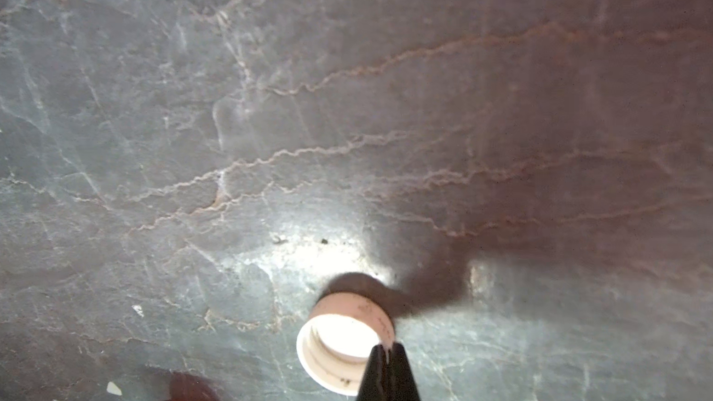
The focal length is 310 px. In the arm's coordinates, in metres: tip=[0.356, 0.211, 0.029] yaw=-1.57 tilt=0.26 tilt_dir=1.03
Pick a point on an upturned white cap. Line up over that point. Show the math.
Upturned white cap: at (329, 350)
Going straight down, the gripper lands at: (388, 331)
Gap right in the image ≈ -0.020 m
Gap up in the image ≈ -0.008 m
Image right, in the arm's axes = (cos(yaw), sin(yaw)) = (cos(-1.57), sin(-1.57)) = (0.001, -1.000)
Image up, in the arm's axes = (-sin(yaw), cos(yaw)) = (1.000, 0.001)
Move = gap right · image right + gap up · image up = -0.020 · (0.001, -1.000) + (-0.008) · (1.000, 0.001) = (-0.008, 0.020) m
New position = tip + move = (0.356, 0.211) + (-0.008, 0.020) = (0.348, 0.231) m
Length of the move = √((-0.008)² + 0.020²) = 0.022 m
Lined up before moving (within 0.02 m)? 0.022 ≥ 0.02, so no
